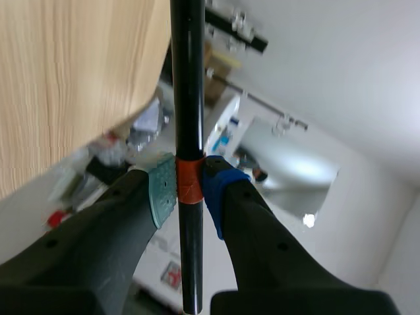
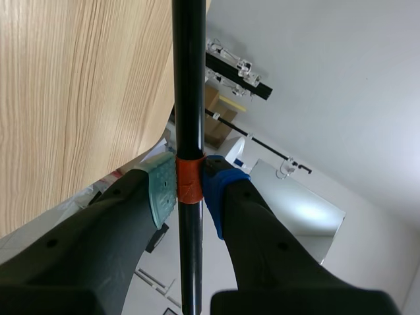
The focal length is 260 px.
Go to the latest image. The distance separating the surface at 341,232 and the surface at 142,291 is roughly 1.8 m.
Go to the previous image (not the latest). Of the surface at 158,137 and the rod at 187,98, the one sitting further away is the surface at 158,137.
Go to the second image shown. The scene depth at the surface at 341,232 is 2.2 m.
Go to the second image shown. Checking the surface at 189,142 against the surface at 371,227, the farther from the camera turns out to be the surface at 371,227.
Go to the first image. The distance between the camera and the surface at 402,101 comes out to 1.5 m.
